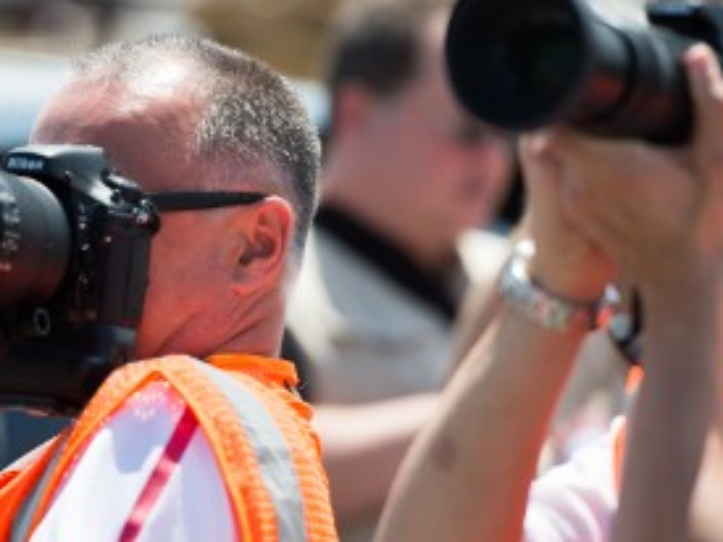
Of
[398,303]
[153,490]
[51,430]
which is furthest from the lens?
[398,303]

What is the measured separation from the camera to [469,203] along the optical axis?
871 cm

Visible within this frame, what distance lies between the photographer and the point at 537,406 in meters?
4.14

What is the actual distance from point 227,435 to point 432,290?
4689 millimetres

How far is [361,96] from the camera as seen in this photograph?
876cm

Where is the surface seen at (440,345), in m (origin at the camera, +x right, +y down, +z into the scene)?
(0.14, 0.13, 8.27)

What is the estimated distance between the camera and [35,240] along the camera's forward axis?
387 cm

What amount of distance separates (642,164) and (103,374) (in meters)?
0.52

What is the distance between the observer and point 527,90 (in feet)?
12.3

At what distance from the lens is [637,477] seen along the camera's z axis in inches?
151

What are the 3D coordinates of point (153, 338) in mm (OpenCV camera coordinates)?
(-182, 59, 4176)

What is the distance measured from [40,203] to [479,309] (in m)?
3.24

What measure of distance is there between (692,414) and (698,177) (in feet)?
0.63

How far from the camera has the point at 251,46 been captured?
19565mm

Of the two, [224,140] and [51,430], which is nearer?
[224,140]

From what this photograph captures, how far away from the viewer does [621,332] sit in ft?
14.2

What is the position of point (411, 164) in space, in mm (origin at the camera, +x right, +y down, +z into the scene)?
(90, -191, 8587)

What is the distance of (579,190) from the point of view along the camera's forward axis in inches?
151

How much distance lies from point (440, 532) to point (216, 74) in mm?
459

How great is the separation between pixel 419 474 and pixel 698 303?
52 centimetres

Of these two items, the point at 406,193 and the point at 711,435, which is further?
the point at 406,193

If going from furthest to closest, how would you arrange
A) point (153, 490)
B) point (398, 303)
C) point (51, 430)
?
point (398, 303) → point (51, 430) → point (153, 490)

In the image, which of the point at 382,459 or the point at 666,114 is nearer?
the point at 666,114
